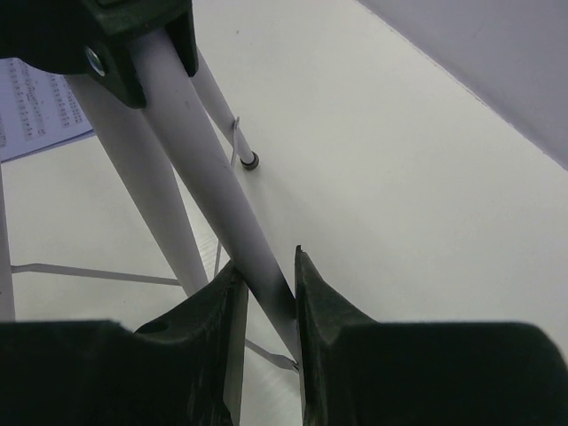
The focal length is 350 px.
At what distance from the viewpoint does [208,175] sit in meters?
0.096

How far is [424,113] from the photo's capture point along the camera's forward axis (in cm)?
44.7

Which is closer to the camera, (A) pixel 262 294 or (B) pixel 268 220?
(A) pixel 262 294

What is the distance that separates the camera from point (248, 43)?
1.614 feet

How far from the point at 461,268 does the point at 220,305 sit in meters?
0.326

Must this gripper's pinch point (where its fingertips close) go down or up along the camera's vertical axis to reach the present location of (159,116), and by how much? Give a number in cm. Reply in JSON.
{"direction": "up", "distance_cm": 4.4}

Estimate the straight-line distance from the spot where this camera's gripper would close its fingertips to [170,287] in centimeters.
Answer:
21.1

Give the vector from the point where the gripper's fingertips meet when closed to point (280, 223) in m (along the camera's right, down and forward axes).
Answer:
(0.000, -0.011, 0.214)

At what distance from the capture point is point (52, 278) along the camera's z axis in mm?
325

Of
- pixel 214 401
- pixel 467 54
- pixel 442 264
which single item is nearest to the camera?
pixel 214 401

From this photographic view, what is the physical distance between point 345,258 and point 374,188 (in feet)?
0.302

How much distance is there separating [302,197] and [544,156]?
309 millimetres

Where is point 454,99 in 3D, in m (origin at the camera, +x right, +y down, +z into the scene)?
(0.225, -0.153, 0.461)

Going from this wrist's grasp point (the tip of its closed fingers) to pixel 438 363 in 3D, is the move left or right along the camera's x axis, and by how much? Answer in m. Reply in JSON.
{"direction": "right", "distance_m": 0.020}

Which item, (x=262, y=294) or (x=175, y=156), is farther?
(x=262, y=294)

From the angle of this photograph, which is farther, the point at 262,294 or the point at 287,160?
the point at 287,160

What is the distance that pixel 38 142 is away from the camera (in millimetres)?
393

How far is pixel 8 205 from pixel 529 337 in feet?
1.477

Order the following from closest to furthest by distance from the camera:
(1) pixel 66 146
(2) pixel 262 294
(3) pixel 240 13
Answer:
(2) pixel 262 294, (1) pixel 66 146, (3) pixel 240 13

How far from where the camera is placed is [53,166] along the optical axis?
382 mm

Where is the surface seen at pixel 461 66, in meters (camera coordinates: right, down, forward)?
(0.242, -0.206, 0.478)

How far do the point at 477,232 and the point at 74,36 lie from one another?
391 mm

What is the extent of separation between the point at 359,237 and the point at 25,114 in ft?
1.372

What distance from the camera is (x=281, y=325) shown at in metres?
0.133

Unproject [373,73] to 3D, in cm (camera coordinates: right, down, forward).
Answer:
(11.9, -19.5, 47.6)

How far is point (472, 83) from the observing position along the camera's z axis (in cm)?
47.4

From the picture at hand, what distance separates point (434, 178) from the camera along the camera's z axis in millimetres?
400
